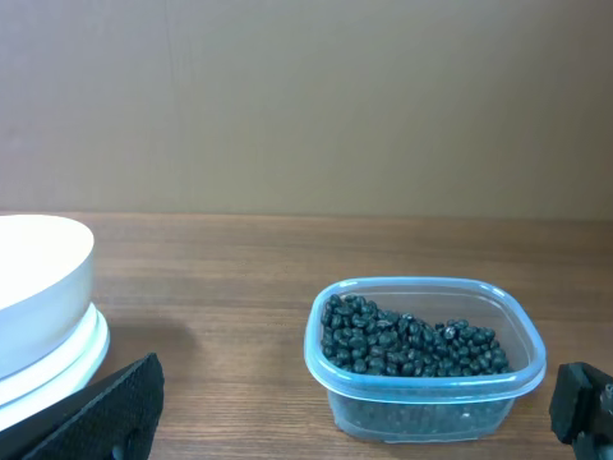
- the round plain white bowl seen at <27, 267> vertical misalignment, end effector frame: Down by 107 millimeters
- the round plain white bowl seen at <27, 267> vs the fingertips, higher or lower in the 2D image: Higher
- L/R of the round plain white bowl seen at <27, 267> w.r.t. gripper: Left
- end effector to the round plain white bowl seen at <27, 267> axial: 235 millimeters
